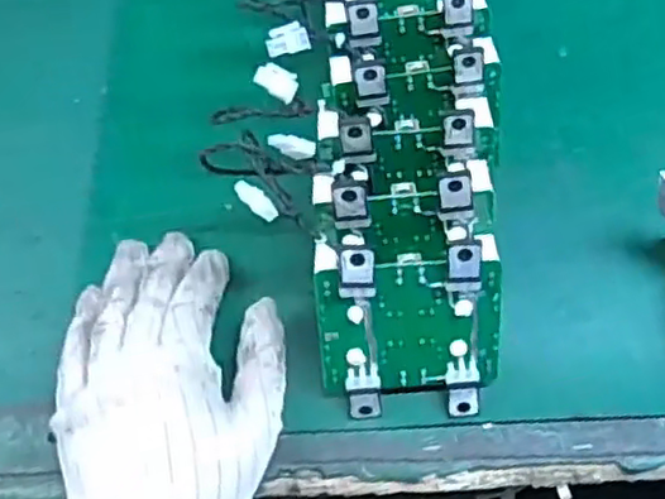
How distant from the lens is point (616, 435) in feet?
1.332

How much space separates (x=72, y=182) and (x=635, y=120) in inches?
12.87

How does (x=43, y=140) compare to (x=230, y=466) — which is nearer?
(x=230, y=466)

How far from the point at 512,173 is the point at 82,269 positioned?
23.8 centimetres

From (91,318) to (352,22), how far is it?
197 millimetres

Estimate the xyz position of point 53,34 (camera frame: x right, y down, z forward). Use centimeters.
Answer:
(-16.9, -13.4, 52.0)

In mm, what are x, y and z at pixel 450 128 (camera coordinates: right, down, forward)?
(55, -57, 373)

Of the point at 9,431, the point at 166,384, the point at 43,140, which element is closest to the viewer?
the point at 166,384

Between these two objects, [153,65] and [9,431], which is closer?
[9,431]

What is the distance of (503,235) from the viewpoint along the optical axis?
0.446 m

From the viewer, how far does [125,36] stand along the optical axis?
0.516 meters

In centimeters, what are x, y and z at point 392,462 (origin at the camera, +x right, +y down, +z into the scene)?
(3.1, 10.3, 41.4)

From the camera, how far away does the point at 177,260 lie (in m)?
0.442

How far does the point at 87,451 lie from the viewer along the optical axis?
395mm

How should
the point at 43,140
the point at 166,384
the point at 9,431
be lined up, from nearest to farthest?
the point at 166,384, the point at 9,431, the point at 43,140

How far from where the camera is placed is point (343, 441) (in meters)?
0.415

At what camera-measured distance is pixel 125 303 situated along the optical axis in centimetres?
42.5

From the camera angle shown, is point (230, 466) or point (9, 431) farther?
point (9, 431)

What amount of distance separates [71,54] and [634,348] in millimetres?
369

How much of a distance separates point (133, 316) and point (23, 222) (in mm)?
104

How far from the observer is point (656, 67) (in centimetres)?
48.0

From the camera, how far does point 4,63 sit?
51.7 cm
